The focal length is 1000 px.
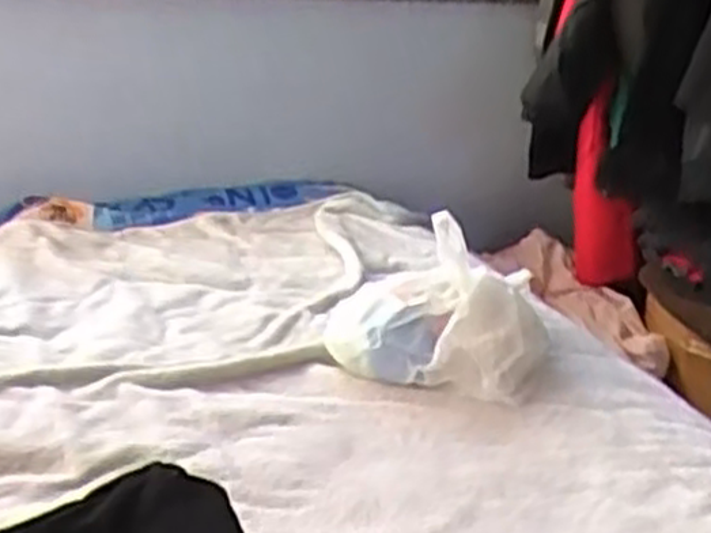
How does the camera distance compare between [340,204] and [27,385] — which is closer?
[27,385]

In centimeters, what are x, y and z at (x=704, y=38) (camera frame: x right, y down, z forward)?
(46.1, -30.0, 133.7)

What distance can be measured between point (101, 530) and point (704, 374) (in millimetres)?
1008

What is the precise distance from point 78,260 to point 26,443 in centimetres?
49.2

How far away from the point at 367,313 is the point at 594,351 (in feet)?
0.871

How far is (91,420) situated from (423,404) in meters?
0.334

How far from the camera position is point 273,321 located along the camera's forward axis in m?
1.188

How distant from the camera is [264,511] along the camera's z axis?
87.4cm

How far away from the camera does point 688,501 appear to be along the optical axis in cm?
90.6

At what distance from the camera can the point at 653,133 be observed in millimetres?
1373

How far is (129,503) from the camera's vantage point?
682 millimetres

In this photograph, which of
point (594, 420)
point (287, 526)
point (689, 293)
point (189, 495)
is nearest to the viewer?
point (189, 495)

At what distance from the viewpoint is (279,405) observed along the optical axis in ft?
3.392

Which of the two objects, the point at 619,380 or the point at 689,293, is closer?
the point at 619,380

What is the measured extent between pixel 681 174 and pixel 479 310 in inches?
17.43

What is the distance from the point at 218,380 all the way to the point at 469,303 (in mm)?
278

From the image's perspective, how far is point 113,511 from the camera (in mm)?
677

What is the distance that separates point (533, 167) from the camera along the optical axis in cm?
164.5

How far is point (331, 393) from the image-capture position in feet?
3.473

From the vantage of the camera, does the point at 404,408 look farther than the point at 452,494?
Yes

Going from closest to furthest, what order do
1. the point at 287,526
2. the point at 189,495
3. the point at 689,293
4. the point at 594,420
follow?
the point at 189,495 → the point at 287,526 → the point at 594,420 → the point at 689,293

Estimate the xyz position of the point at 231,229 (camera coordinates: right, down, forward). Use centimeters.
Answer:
(-18.1, -5.5, 146.6)

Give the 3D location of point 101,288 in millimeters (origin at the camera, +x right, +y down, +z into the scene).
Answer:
(-323, 28, 1267)
